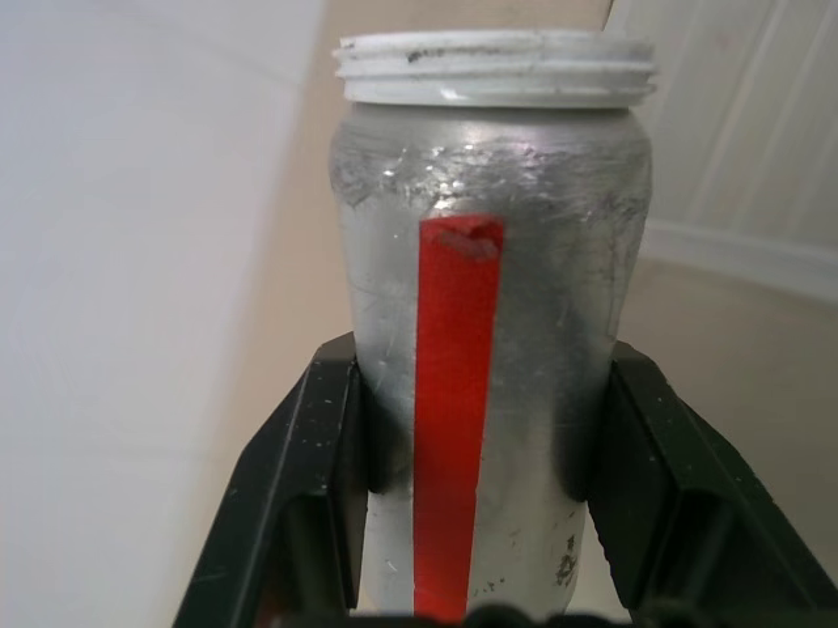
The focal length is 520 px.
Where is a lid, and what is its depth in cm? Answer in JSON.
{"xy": [452, 68], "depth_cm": 5.7}
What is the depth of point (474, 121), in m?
0.059
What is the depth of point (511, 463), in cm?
7.1
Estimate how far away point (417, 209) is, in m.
0.060
